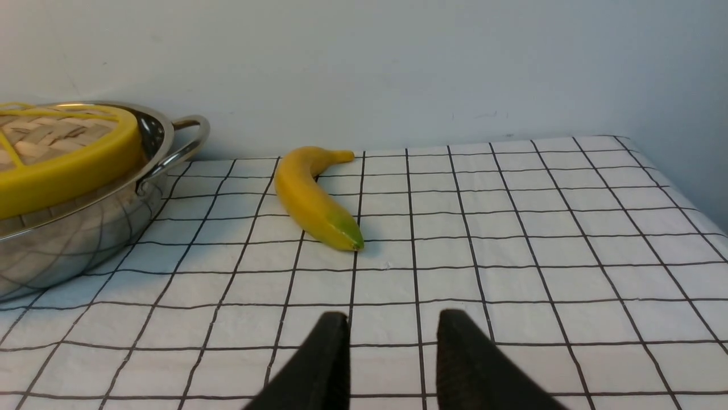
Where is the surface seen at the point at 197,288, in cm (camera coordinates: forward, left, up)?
(39.9, 13.7, -5.8)

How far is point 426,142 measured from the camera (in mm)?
592

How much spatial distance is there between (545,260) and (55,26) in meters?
0.51

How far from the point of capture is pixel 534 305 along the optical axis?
36.7cm

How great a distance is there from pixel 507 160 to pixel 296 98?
236mm

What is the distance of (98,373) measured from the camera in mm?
334

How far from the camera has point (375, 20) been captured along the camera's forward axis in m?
0.51

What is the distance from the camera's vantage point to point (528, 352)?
1.091 ft

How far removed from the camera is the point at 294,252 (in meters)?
0.43

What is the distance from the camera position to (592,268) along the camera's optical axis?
39.9 cm

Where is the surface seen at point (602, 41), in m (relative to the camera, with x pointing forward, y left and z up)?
(0.536, -0.235, 0.179)

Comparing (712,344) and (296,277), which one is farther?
(296,277)

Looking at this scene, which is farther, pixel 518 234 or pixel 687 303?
pixel 518 234

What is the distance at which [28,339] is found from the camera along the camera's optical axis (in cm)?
36.2

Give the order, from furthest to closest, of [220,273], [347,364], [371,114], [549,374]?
[371,114], [220,273], [549,374], [347,364]

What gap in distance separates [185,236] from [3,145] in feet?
0.49

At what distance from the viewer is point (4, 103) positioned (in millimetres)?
550

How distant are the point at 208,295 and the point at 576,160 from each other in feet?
1.29

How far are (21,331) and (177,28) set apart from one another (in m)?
0.31

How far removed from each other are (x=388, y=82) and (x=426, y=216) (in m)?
0.17

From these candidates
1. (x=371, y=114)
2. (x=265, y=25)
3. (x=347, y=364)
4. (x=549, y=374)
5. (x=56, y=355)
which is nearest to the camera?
(x=347, y=364)

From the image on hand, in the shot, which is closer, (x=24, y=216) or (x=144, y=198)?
(x=24, y=216)

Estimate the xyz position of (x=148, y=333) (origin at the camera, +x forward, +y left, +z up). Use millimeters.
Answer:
(362, 158, -83)
